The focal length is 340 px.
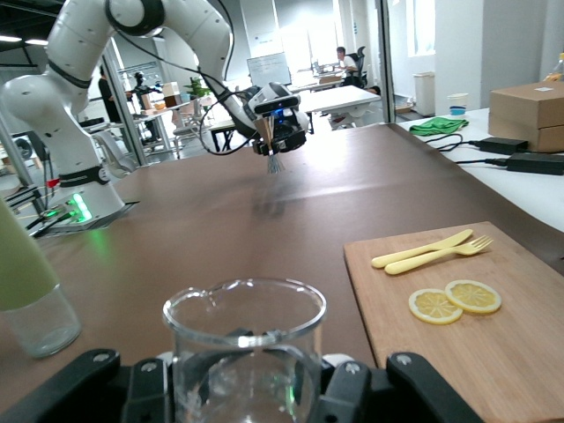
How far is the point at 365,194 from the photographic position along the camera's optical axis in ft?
2.62

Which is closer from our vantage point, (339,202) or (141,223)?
(339,202)

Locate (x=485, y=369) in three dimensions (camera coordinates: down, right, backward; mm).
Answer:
(144, 184, -310)

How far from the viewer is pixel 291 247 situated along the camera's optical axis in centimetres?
62.8

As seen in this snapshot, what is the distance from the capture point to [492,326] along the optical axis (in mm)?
355

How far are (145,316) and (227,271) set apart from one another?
0.480ft

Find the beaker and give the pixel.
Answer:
(244, 345)

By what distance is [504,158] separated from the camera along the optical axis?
865mm

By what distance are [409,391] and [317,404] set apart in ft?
0.09

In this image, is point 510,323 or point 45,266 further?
point 45,266

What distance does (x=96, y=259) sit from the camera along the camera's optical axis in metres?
0.73

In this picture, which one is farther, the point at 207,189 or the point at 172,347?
the point at 207,189

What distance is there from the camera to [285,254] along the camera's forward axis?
608mm

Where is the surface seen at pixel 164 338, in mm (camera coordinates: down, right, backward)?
(170, -162, -457)

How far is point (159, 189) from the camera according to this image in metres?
1.18

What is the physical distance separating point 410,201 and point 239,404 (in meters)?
0.68

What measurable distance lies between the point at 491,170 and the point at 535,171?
0.09 m

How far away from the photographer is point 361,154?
1.12 m
